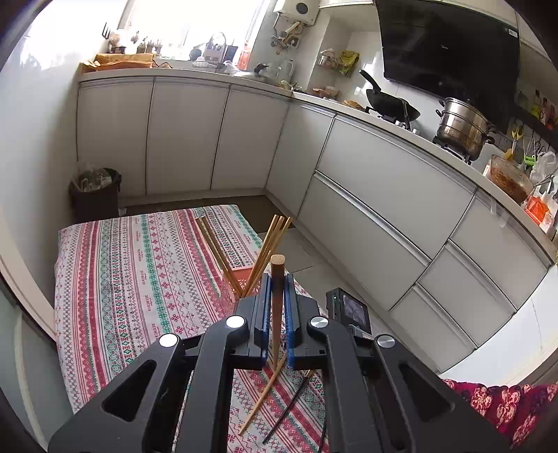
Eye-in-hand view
the loose wooden chopstick at x=265, y=394 depth (from camera) ... 29 centimeters.
the loose wooden chopstick at x=265, y=394 distance from the pink lattice holder at x=241, y=279 ... 22 centimeters.
sensor-to-pink lattice holder at x=241, y=279 distance ... 40 centimeters.
farther item, the point at x=348, y=348 vs the point at x=221, y=230 ... The point at x=221, y=230.
camera range to the point at x=179, y=327 ... 35 centimeters.
the point at x=274, y=388 camera range ... 30 centimeters.
